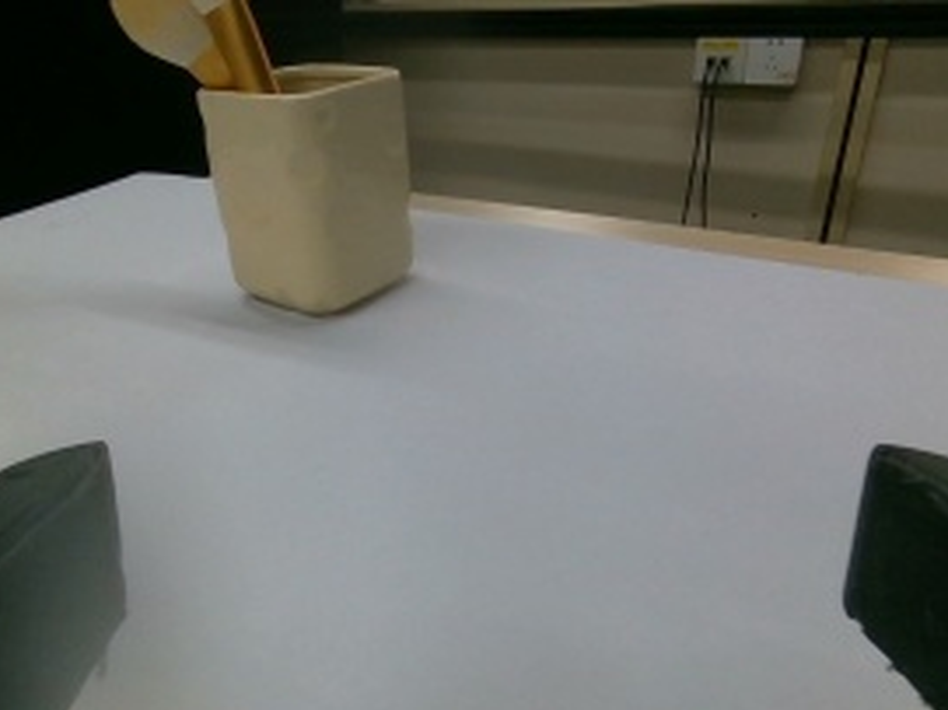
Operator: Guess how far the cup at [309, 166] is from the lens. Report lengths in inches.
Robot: 13.7 inches
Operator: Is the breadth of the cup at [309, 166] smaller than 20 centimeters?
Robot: Yes
